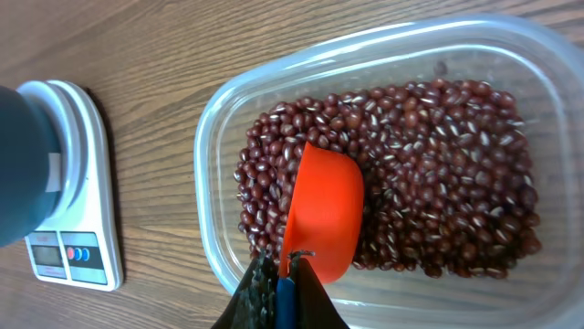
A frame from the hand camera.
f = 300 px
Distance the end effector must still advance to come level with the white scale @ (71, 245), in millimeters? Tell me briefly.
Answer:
Estimated 171 mm.
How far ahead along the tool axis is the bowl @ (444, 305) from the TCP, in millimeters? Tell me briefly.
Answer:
It's 47 mm.
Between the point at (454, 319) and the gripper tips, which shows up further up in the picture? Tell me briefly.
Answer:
The gripper tips are further up in the picture.
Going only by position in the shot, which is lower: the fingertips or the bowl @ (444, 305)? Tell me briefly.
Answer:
The bowl @ (444, 305) is lower in the shot.
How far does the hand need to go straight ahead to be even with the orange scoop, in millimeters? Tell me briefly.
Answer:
25 mm in the pointing direction.
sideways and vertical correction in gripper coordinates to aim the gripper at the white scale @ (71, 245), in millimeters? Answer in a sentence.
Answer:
The gripper should go 230 mm to the left and 135 mm down.
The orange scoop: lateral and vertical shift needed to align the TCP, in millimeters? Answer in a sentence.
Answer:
Move the gripper 14 mm to the right and 5 mm up.
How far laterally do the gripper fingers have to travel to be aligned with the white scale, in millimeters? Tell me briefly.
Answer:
Just about 230 mm to the left.
